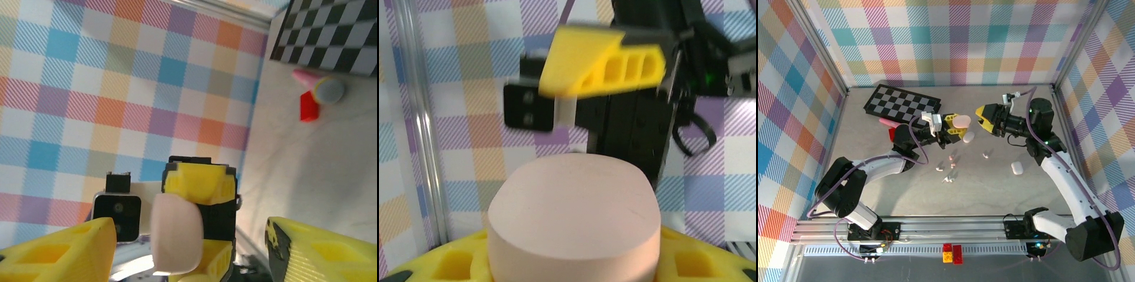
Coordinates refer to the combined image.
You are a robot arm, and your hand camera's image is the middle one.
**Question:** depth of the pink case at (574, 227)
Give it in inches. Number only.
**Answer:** 2.3

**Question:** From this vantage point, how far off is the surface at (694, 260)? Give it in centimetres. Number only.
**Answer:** 6.9

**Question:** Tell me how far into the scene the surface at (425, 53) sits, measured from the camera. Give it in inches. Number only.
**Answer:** 28.3

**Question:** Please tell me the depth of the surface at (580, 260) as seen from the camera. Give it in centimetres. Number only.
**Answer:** 5.2

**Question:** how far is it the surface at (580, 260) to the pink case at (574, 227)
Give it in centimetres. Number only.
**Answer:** 0.8

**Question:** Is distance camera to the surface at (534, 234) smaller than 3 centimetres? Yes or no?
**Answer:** no

